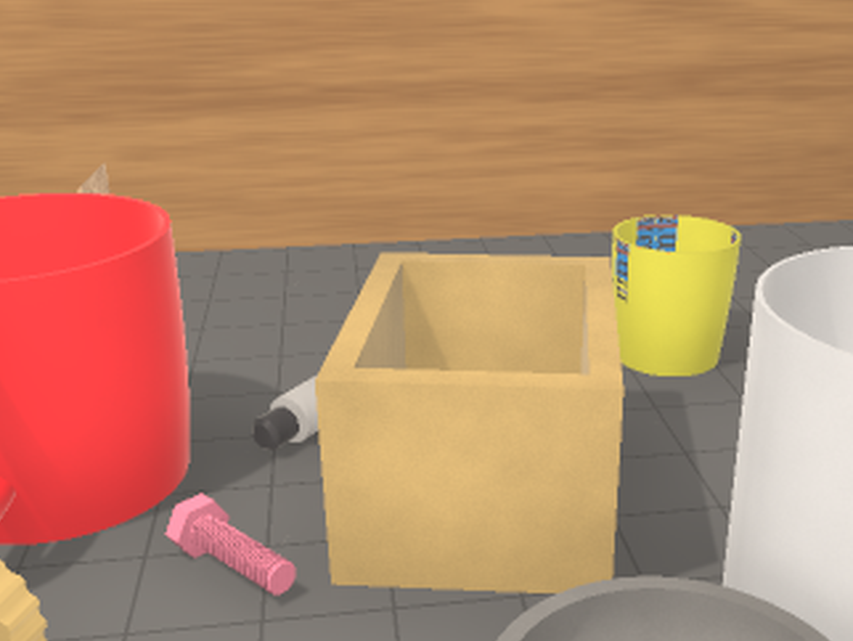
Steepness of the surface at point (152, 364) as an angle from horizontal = 88 degrees
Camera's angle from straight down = 68 degrees
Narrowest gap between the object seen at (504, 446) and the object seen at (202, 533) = 10 millimetres
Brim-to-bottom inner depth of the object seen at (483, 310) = 56 millimetres
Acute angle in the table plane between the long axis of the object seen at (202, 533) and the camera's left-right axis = 45 degrees
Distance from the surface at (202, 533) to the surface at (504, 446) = 95 millimetres
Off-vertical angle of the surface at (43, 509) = 7 degrees
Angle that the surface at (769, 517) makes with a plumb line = 0 degrees
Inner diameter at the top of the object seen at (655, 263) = 48 millimetres
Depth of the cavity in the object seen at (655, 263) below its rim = 48 millimetres
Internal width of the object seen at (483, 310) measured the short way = 62 millimetres
